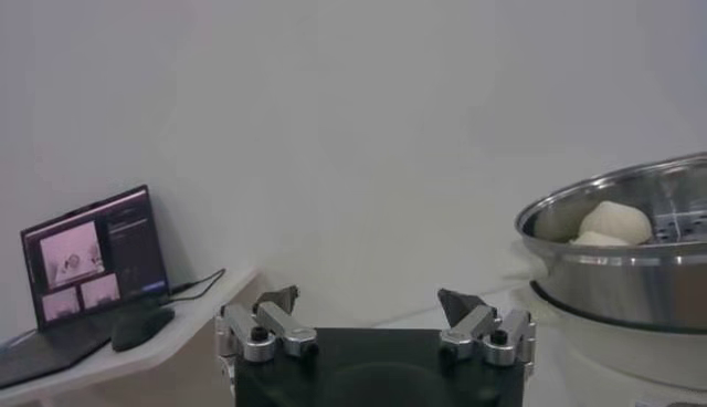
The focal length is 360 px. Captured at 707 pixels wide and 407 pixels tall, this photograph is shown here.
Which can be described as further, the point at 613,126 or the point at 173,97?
the point at 173,97

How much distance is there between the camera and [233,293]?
2.292 feet

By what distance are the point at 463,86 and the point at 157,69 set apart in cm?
66.1

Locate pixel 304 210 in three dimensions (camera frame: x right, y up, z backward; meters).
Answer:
(-0.111, -0.013, -0.794)

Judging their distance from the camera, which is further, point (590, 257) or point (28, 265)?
point (28, 265)

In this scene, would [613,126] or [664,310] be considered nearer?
[664,310]

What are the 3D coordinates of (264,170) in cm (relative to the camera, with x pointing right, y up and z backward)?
(-19.8, 7.4, -79.5)

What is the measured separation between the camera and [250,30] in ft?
2.495

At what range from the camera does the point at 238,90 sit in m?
0.781

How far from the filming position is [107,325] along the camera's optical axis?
26.87 inches

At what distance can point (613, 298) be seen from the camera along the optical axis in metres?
0.312

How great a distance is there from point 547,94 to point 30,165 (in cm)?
117.5

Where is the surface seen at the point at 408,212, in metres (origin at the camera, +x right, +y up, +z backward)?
(0.111, -0.017, -0.762)

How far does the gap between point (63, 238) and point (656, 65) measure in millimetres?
1271

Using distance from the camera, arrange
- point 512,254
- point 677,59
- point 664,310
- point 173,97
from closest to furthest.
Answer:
point 664,310 < point 512,254 < point 677,59 < point 173,97

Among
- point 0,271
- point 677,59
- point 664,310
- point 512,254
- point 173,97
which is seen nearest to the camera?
point 664,310

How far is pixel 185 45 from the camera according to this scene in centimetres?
78.4

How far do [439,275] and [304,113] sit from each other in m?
0.445

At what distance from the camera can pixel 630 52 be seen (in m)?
0.642

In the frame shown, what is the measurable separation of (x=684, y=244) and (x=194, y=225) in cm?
83.5

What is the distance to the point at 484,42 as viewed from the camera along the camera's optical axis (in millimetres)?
695

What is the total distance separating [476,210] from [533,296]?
334mm

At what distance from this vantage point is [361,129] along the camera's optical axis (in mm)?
754
